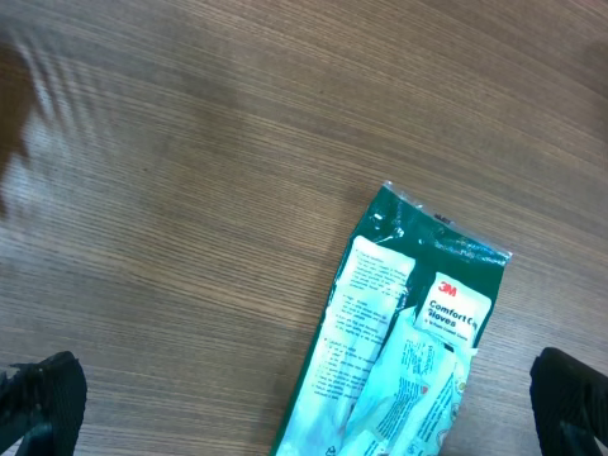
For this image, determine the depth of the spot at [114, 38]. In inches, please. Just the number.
11.1
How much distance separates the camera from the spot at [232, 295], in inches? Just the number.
11.4
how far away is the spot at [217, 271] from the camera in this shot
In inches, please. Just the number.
11.3
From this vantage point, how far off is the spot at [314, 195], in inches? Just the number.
12.1
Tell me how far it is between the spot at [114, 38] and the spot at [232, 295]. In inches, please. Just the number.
7.6
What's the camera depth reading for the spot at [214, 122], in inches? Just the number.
11.6
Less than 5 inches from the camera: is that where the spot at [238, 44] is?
No.
